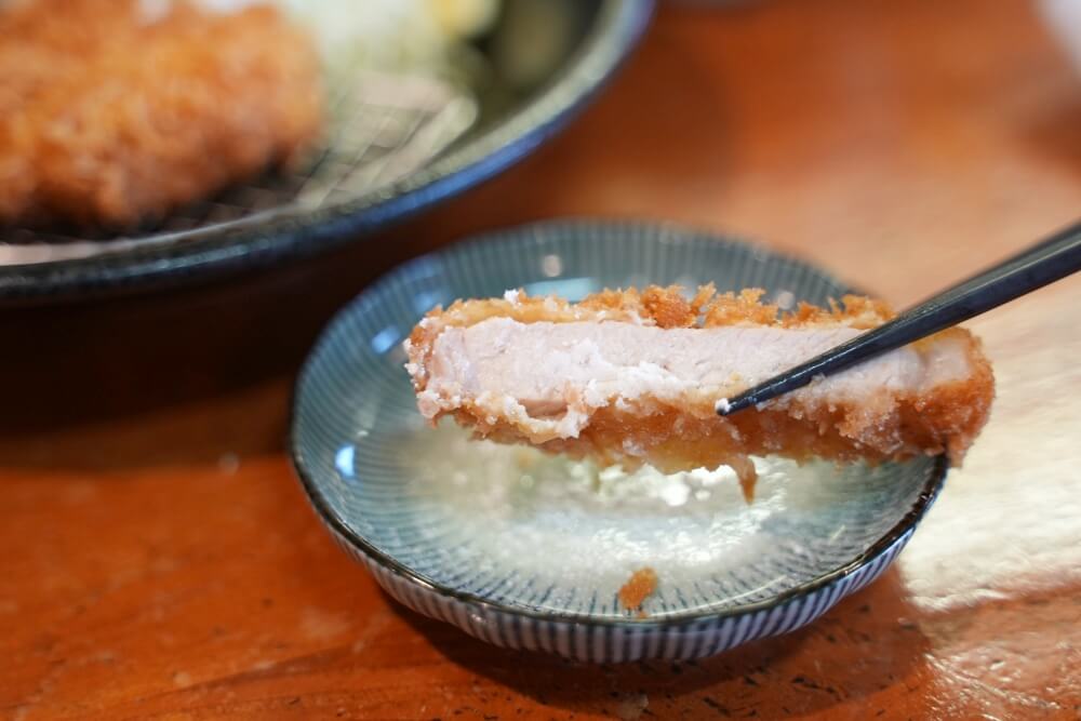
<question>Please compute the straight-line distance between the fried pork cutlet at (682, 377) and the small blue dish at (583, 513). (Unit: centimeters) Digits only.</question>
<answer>2.9</answer>
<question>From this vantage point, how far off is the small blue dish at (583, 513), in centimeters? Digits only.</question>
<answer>23.3</answer>
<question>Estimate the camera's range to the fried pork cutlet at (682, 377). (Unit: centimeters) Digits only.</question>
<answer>22.0</answer>
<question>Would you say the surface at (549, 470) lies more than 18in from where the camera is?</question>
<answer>No</answer>
